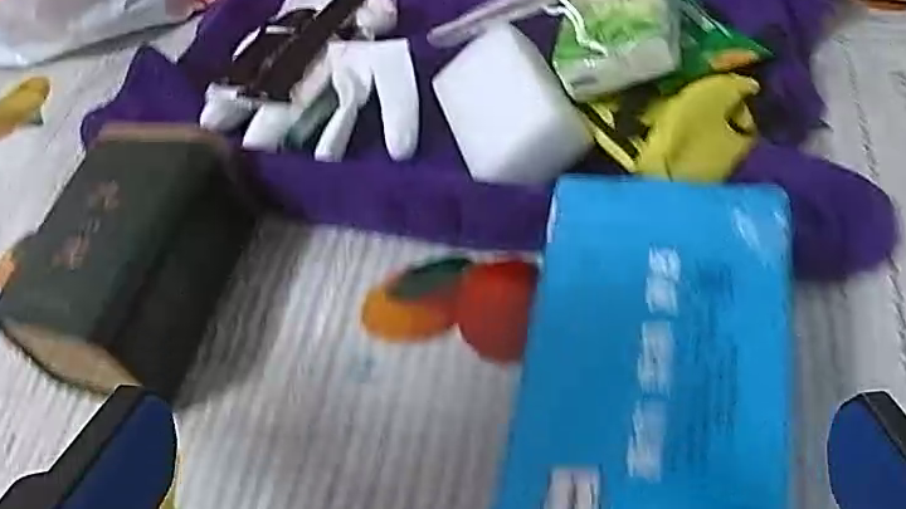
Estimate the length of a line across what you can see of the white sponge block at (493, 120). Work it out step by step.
Physical size: about 5.5 cm
Endpoints: (457, 143), (558, 81)
Size in the image = sqrt((558 - 457)^2 + (143 - 81)^2) = 119 px
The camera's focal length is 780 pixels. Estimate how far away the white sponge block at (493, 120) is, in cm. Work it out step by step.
Distance = focal length * physical size / size in the image = 780 * 5.5 / 119 = 36.1 cm
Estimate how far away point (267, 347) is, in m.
0.326
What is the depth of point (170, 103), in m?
0.398
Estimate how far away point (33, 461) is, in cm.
29.5
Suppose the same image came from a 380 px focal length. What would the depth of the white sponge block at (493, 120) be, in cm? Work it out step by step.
Distance = focal length * physical size / size in the image = 380 * 5.5 / 119 = 17.6 cm
